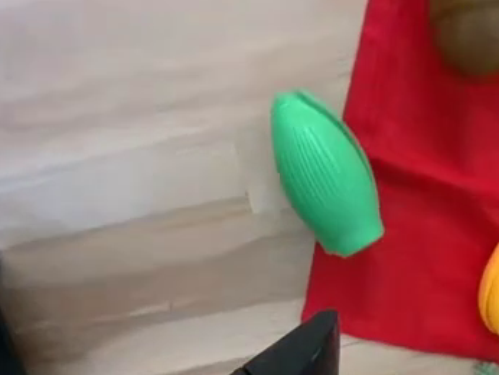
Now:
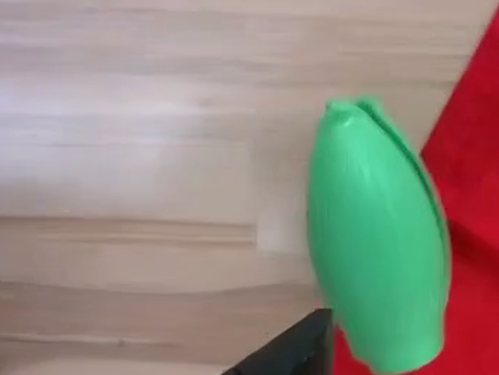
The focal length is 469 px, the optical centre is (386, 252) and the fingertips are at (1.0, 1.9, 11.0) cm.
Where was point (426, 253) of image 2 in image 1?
[355, 174]
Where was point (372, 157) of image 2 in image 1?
[308, 123]
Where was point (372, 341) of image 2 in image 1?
[335, 237]
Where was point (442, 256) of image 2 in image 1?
[367, 174]
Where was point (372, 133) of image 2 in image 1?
[304, 108]
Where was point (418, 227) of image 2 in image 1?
[348, 160]
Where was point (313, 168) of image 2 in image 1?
[274, 142]
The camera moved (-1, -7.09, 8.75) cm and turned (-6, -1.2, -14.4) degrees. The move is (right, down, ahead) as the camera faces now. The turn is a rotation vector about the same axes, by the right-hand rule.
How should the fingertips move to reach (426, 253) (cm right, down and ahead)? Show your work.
In image 1: (355, 174)
Lens distortion: small
Corrected for the turn = (355, 174) rotated by (6, 1.2, 14.4) degrees = (391, 119)
Disparity in y = 119 − 253 = -134 px
Pixels from centre = 119 − 252 = -133 px
Depth = (focal length × move down − pixels from centre × move ahead) ÷ disparity = (469 × (-7.09) − (-133) × 8.75) ÷ (-134) = (-3325.21 − (-1163.75)) ÷ (-134) = -2161.46 ÷ (-134) = 16.1 cm
Right of the camera = (x − centre x) × depth ÷ focal length = (426 − 386) × 16.1 ÷ 469 = 1.4 cm
Down from the camera = (y − centre y) × depth ÷ focal length = (253 − 252) × 16.1 ÷ 469 = 0.0 cm
Offset = (right, down, depth) − fingertips = (1.4, 0.0, 16.1) − (1.0, 1.9, 11.0) = (0.4, -1.9, 5.1) cm
If I closed now, would that point be between the fingertips? no
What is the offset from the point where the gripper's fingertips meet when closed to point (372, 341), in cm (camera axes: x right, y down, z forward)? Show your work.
In image 1: (335, 237)
Lens distortion: small
Corrected for the turn = (335, 237) rotated by (6, 1.2, 14.4) degrees = (356, 177)
Disparity in y = 177 − 341 = -164 px
Pixels from centre = 177 − 252 = -75 px
Depth = (focal length × move down − pixels from centre × move ahead) ÷ disparity = (469 × (-7.09) − (-75) × 8.75) ÷ (-164) = (-3325.21 − (-656.25)) ÷ (-164) = -2668.96 ÷ (-164) = 16.3 cm
Right of the camera = (x − centre x) × depth ÷ focal length = (372 − 386) × 16.3 ÷ 469 = -0.5 cm
Down from the camera = (y − centre y) × depth ÷ focal length = (341 − 252) × 16.3 ÷ 469 = 3.1 cm
Offset = (right, down, depth) − fingertips = (-0.5, 3.1, 16.3) − (1.0, 1.9, 11.0) = (-1.5, 1.2, 5.3) cm
If I closed now, would that point be between the fingertips? no
